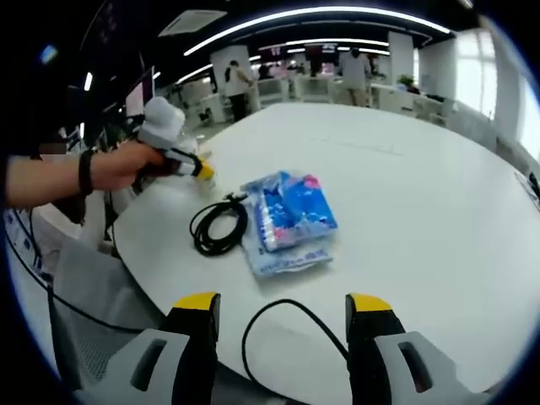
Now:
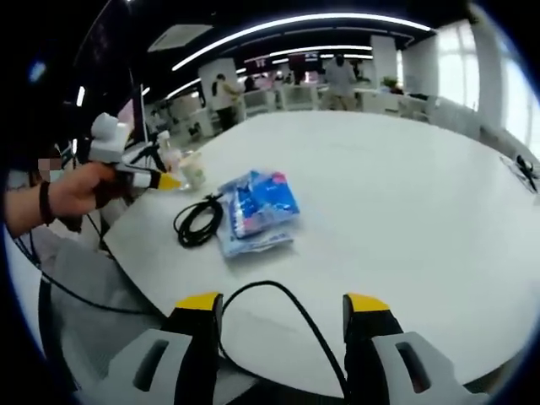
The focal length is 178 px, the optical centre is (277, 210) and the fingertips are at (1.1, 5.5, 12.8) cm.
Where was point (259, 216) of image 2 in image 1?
[296, 230]
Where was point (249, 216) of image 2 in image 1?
[281, 226]
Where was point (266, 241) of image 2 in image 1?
[302, 259]
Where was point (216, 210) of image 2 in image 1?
[239, 214]
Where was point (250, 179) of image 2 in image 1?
[279, 181]
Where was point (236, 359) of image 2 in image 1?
[263, 381]
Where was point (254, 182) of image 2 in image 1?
[284, 185]
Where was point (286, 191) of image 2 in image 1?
[320, 199]
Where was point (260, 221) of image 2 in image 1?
[296, 235]
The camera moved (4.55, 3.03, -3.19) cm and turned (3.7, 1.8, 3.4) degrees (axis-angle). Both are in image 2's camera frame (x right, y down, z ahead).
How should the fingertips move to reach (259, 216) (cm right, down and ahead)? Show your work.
Same point in image 1: (296, 230)
Lens distortion: small
Corrected for the turn = (296, 230) rotated by (-3.7, -1.8, -3.4) degrees = (292, 241)
Shift in x = 292 - 259 = 33 px
Pixels from centre = 292 - 277 = 15 px
Depth = (focal length * move right - pixels from centre * move ahead) / shift = (178 * 4.55 - 15 * (-3.19)) / 33 = (809.9 - (-47.85)) / 33 = 857.75 / 33 = 26.0 cm
Right of the camera = (x - centre x) * depth / focal length = (259 - 277) * 26.0 / 178 = -2.6 cm
Down from the camera = (y - centre y) * depth / focal length = (216 - 210) * 26.0 / 178 = 0.9 cm
Offset = (right, down, depth) - fingertips = (-2.6, 0.9, 26.0) - (1.1, 5.5, 12.8) = (-3.7, -4.6, 13.2) cm
Would closing now pinch that exact spot? no
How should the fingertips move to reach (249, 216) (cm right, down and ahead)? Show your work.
Same point in image 1: (281, 226)
Lens distortion: small
Corrected for the turn = (281, 226) rotated by (-3.7, -1.8, -3.4) degrees = (277, 238)
Shift in x = 277 - 249 = 28 px
Pixels from centre = 277 - 277 = 0 px
Depth = (focal length * move right - pixels from centre * move ahead) / shift = (178 * 4.55 - 0 * (-3.19)) / 28 = (809.9 - 0) / 28 = 809.9 / 28 = 28.9 cm
Right of the camera ≈ -4.7 cm
Down from the camera ≈ 0.9 cm
Offset = (right, down, depth) - fingertips = (-4.7, 0.9, 28.9) - (1.1, 5.5, 12.8) = (-5.8, -4.6, 16.1) cm
Would closing now pinch that exact spot? no
